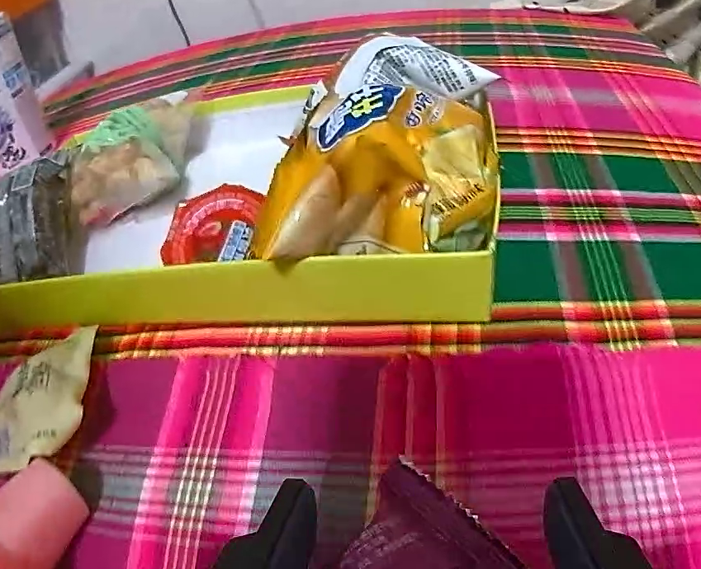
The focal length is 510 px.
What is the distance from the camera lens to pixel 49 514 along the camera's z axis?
0.426ft

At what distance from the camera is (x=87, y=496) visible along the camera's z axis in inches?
6.08

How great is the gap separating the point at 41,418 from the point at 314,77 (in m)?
0.33

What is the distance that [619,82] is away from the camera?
326 millimetres

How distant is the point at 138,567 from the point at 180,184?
0.21m

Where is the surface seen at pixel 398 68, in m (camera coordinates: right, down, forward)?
(0.019, -0.099, 0.216)

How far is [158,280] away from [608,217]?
0.19 m

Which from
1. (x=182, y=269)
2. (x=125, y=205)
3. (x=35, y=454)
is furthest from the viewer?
(x=125, y=205)

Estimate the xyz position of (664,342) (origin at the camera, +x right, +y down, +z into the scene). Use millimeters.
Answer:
(111, 18, 156)

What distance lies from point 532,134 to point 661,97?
0.13 meters

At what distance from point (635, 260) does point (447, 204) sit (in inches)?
3.47

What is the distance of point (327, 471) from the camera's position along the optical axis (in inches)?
5.78

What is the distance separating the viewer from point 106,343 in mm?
206

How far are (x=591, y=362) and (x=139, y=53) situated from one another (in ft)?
2.91

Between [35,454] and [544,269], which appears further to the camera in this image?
[544,269]

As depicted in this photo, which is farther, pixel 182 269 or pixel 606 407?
pixel 182 269

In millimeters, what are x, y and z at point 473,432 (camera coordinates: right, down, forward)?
(37, 45, 147)

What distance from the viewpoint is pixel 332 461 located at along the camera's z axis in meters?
0.15

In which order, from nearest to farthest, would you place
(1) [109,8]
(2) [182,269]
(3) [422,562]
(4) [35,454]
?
1. (3) [422,562]
2. (4) [35,454]
3. (2) [182,269]
4. (1) [109,8]

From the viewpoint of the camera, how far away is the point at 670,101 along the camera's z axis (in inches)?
11.76

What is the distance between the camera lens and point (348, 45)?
44.2cm

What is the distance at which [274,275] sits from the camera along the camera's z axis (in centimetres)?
17.3

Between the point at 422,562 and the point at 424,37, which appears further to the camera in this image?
the point at 424,37
